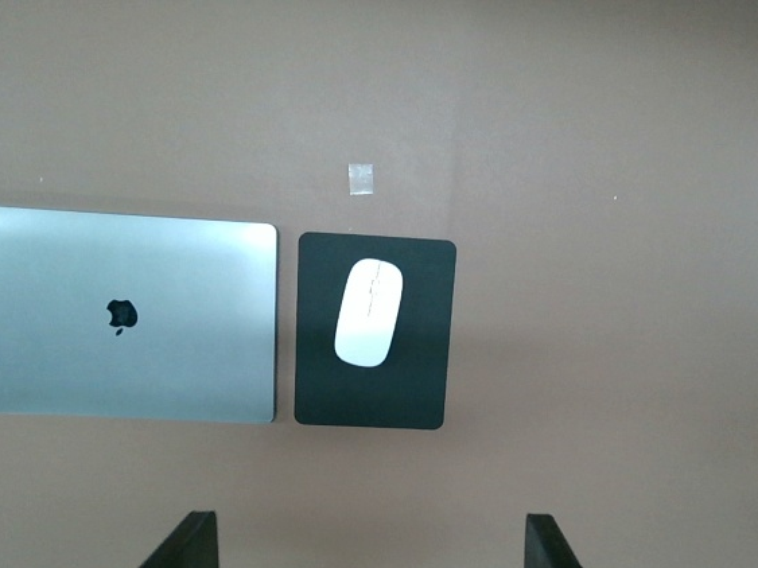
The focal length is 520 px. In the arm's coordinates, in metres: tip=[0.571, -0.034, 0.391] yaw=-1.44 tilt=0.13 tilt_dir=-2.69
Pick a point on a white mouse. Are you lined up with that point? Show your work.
White mouse: pixel (372, 290)
Spot straight below the gripper: (380, 314)
Gap right in the image ≈ -0.008 m
Gap up in the image ≈ 0.025 m
Image right, in the arm's axes = (cos(yaw), sin(yaw)) = (cos(-1.44), sin(-1.44)) = (0.130, -0.991)
Image up, in the arm's axes = (-sin(yaw), cos(yaw)) = (0.991, 0.130)
Move = gap right × image right + gap up × image up = -0.008 × (0.130, -0.991) + 0.025 × (0.991, 0.130) = (0.024, 0.011) m
Target = tip + move = (0.571, -0.034) + (0.024, 0.011) = (0.595, -0.023) m
Distance to move = √(0.024² + 0.011²) = 0.026 m
Lined up (within 0.02 m)? 0.026 ≥ 0.02, so no
